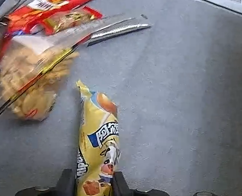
As far as I can tell, the yellow snack pack located at (99, 146) is 13.5 cm from the camera.
The photo places the spot at (188, 177) at a depth of 19.1 cm.
The z-distance from the camera to the spot at (134, 76) is 24.8 cm.
The spot at (157, 21) lies at roughly 30.2 cm from the camera.
The range from the camera to the spot at (148, 113) is 22.4 cm.
From the spot at (134, 76) to the yellow snack pack located at (99, 146) it is 12.3 cm.
The camera sees the spot at (106, 57) at a depth of 26.3 cm.
